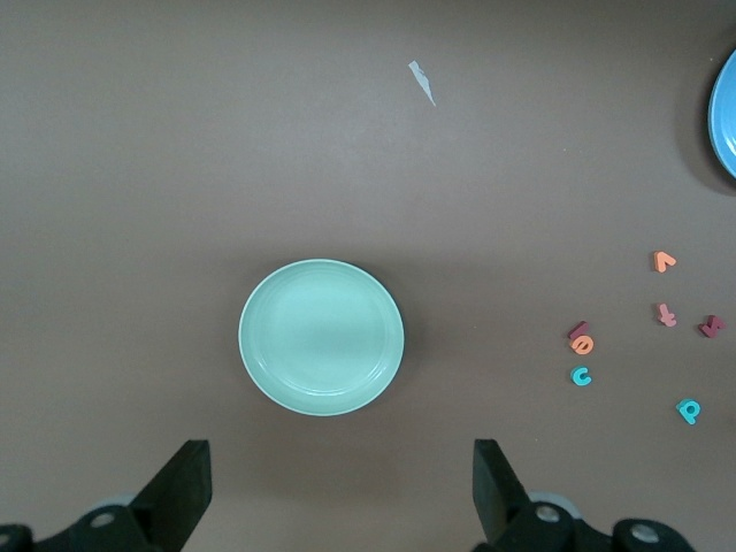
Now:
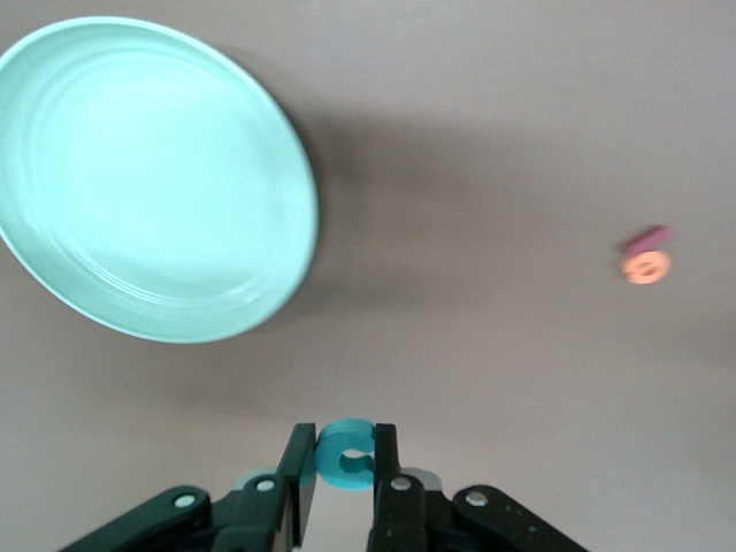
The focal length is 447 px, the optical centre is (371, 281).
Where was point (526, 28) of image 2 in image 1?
[493, 240]
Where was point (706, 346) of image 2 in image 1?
[635, 389]
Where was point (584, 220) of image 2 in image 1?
[543, 324]
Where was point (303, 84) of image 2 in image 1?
[392, 275]
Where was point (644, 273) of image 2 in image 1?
[581, 348]
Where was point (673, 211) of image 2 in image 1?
[588, 314]
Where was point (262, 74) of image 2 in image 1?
[373, 272]
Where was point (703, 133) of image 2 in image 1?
[591, 275]
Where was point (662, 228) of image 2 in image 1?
[586, 323]
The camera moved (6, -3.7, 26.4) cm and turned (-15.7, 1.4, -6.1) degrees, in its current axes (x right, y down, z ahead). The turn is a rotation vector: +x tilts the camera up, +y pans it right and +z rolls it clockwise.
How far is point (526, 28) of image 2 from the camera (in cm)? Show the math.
Match in image 1: (493, 240)
Lens distortion: small
With the camera's turn undone = (493, 240) rotated by (15.7, -1.4, 6.1) degrees = (499, 125)
Parallax in y = 125 - 28 = 97 px
Pixels from centre = 125 - 281 = -156 px
Depth = (focal length * move down - pixels from centre * move ahead) / parallax = (447 * (-3.7) - (-156) * 26.4) / 97 = (-1653.9 - (-4118.4)) / 97 = 2464.5 / 97 = 25.4 cm
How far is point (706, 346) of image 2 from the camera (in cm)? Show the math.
Match in image 1: (635, 389)
Lens distortion: small
With the camera's turn undone = (635, 389) rotated by (15.7, -1.4, 6.1) degrees = (606, 289)
Parallax in x = 606 - 706 = -100 px
Pixels from centre = 606 - 371 = 235 px
Depth = (focal length * move right - pixels from centre * move ahead) / parallax = (447 * 6 - 235 * 26.4) / (-100) = (2682 - 6204) / (-100) = -3522 / (-100) = 35.2 cm
